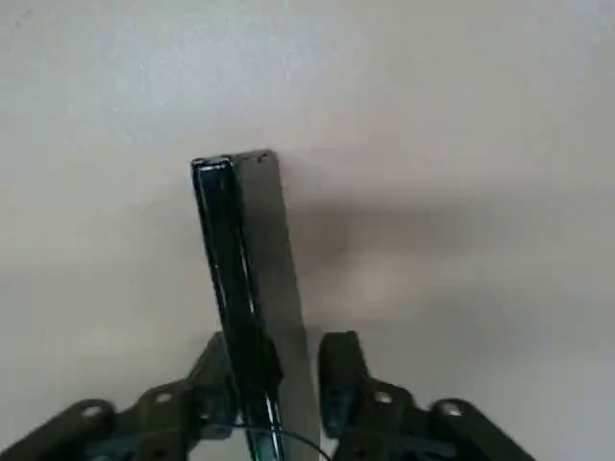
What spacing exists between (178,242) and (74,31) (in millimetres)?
100

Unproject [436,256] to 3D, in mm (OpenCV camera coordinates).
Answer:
(61, 11, 180)

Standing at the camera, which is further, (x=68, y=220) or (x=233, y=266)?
(x=68, y=220)

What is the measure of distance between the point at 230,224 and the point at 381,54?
0.354ft

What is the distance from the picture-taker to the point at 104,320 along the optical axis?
0.189 meters

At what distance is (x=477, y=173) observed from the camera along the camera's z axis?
0.170 m

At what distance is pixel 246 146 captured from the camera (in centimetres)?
16.8

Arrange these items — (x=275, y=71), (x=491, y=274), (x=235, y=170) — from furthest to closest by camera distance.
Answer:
(x=491, y=274), (x=275, y=71), (x=235, y=170)

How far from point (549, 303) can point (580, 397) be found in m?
0.061

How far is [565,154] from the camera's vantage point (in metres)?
0.168

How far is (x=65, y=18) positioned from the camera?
15.5 centimetres

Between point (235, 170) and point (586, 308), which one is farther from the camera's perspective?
point (586, 308)

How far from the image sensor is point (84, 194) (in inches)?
6.82

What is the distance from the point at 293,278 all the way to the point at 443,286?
0.075 metres

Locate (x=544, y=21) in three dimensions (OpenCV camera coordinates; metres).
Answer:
(0.098, -0.089, 0.154)

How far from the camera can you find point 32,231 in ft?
0.583

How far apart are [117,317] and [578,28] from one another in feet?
0.819

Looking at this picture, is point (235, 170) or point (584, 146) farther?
point (584, 146)

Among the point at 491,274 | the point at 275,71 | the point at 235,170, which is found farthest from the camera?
the point at 491,274

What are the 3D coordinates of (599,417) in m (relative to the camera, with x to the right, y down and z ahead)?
(0.159, 0.101, 0.203)

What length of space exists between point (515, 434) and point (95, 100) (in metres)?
0.274

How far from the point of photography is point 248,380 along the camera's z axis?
111mm

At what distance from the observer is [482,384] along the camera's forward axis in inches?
7.79
